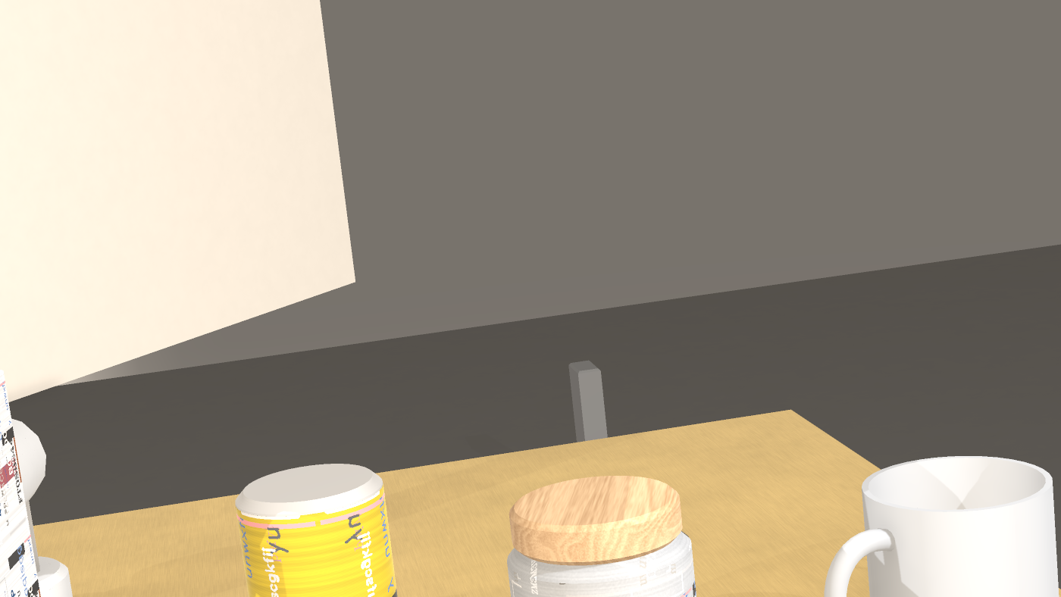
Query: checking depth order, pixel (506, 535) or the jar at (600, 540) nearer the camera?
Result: The nearer one is the jar at (600, 540).
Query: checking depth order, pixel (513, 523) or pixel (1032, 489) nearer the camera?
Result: The nearer one is pixel (513, 523).
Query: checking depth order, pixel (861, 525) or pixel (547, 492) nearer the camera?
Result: The nearer one is pixel (547, 492).
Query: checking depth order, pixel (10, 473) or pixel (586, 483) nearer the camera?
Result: The nearer one is pixel (586, 483).
